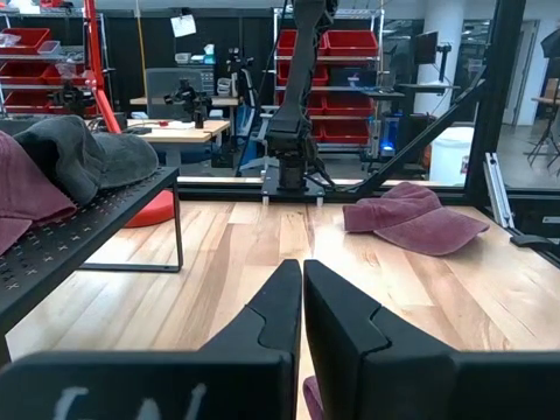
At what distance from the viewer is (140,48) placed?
4234mm

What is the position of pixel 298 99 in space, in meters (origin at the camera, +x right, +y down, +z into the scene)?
(0.034, -0.210, 0.723)

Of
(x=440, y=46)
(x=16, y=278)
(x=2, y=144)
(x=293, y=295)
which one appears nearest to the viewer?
(x=293, y=295)

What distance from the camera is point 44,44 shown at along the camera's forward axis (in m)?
3.481

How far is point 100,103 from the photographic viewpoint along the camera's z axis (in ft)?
2.359

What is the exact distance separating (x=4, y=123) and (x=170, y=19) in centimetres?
447.7

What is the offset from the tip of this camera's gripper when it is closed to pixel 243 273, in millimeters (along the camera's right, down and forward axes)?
(-55, 63, 383)

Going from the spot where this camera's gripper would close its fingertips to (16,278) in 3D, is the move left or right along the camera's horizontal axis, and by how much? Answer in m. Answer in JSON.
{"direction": "left", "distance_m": 0.155}

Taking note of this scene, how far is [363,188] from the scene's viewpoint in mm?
768

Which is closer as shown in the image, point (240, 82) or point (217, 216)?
point (217, 216)

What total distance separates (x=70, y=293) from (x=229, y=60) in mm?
4509

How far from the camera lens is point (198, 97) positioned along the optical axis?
263.3cm

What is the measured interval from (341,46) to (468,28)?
1.442 meters

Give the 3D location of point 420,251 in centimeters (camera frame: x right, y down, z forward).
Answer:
(20.7, 6.1, 56.0)

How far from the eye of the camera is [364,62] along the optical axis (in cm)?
465.0

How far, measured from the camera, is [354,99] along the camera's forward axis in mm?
4775

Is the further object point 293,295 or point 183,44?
point 183,44

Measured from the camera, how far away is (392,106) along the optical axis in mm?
4491

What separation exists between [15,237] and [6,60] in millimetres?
4223

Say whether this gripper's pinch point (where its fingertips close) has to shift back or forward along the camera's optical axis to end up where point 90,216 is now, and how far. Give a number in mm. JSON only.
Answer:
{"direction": "forward", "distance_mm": 187}

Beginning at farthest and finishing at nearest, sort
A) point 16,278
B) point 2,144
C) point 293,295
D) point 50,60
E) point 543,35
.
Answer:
1. point 543,35
2. point 50,60
3. point 2,144
4. point 16,278
5. point 293,295

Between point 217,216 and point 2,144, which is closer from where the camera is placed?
point 2,144

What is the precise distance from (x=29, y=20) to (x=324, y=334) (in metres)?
4.659

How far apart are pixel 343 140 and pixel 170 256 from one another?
451.9 cm

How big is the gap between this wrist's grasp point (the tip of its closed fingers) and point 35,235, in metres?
0.237

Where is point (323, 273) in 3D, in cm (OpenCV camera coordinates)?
(1.1, 1.6, 9.3)

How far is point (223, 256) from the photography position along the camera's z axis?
0.539 m
